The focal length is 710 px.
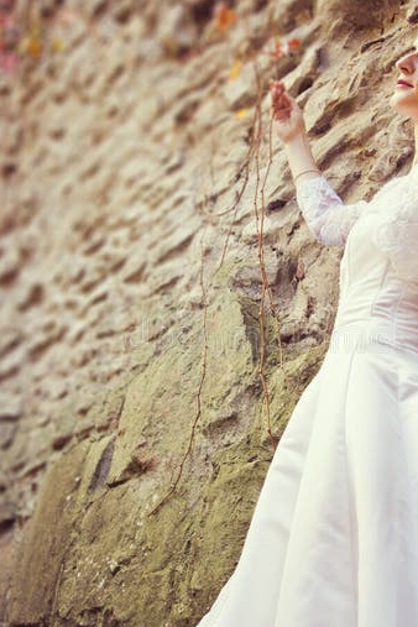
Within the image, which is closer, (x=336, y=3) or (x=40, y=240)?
(x=336, y=3)

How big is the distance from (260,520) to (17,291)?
339 cm

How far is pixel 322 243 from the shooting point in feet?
7.35

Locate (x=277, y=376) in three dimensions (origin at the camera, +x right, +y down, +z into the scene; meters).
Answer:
(0.21, 0.19, 2.17)

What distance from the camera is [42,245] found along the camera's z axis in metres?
4.57

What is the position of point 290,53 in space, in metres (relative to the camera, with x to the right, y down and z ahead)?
(0.33, -1.05, 2.90)

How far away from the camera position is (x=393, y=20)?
8.09ft

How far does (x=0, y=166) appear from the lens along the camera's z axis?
5.39 m

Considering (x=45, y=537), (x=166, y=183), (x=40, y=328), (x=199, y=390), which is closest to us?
(x=199, y=390)

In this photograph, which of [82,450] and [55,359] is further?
[55,359]

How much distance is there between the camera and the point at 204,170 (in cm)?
317

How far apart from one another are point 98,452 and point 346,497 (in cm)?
149

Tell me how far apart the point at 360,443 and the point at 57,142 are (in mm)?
3802

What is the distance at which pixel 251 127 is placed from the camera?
296 cm

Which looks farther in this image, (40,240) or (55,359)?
(40,240)

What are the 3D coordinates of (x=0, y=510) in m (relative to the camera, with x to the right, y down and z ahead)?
(-0.98, 0.93, 3.46)

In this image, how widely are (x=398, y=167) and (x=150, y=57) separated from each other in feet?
7.56

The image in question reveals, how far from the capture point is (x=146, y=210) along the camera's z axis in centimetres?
352

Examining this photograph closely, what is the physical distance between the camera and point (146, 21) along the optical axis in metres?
4.22

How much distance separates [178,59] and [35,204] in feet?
4.99

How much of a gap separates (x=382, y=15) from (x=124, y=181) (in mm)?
1765

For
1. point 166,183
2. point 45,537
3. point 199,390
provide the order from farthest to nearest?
point 166,183 → point 45,537 → point 199,390

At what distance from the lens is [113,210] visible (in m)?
3.85
